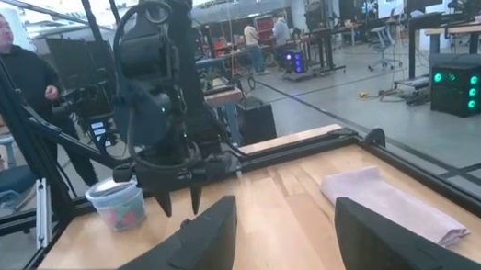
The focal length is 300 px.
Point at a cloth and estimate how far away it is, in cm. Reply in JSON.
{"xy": [360, 185], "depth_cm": 55.0}
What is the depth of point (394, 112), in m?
3.536
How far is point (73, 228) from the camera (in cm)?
64.7
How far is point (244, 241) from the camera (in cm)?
48.5
